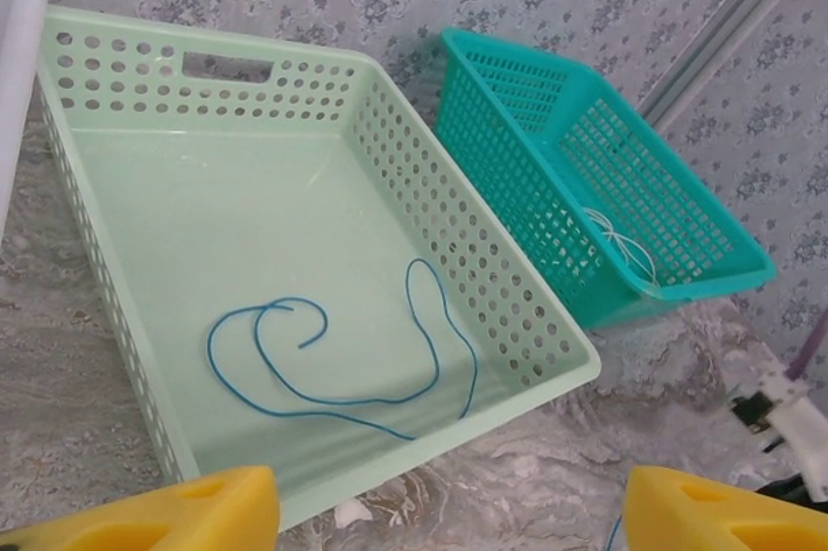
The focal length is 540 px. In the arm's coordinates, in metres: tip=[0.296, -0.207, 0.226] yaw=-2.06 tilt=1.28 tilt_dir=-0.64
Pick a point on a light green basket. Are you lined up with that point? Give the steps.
Light green basket: at (225, 191)
Where the gripper would land if it went straight down: below the picture
Gap right in the picture ≈ -0.089 m
Gap up in the picture ≈ 0.298 m
Picture right, in the arm's axes = (cos(yaw), sin(yaw)) = (cos(-2.06), sin(-2.06)) = (-0.470, -0.883)
Picture up, in the arm's axes = (-sin(yaw), cos(yaw)) = (0.883, -0.470)
Move = gap right · picture right + gap up · picture up = -0.089 · (-0.470, -0.883) + 0.298 · (0.883, -0.470) = (0.305, -0.061) m
New position = tip + move = (0.296, -0.207) + (0.305, -0.061) = (0.601, -0.268) m
Distance to move = √(0.305² + (-0.061)²) = 0.311 m
Lined up (within 0.02 m)? 0.311 ≥ 0.02, so no
